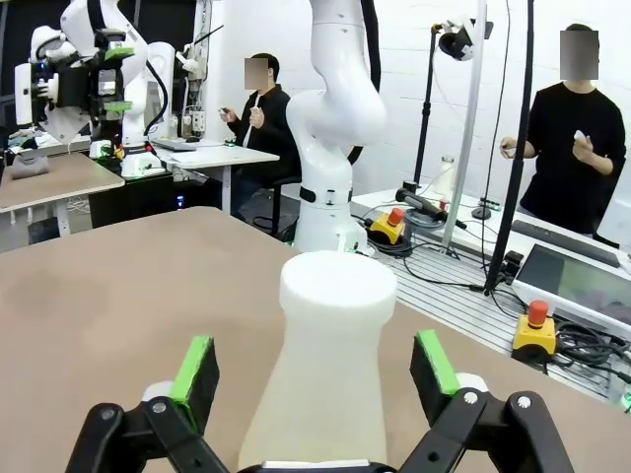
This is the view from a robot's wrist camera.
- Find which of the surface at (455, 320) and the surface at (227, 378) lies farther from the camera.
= surface at (455, 320)
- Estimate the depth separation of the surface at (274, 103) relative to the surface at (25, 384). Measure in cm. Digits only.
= 193.8
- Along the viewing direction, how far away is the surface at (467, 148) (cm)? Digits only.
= 85.2
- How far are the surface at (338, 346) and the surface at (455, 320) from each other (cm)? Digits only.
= 59.9
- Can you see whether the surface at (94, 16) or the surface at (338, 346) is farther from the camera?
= surface at (94, 16)
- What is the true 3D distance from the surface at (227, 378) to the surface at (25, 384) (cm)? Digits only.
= 21.0
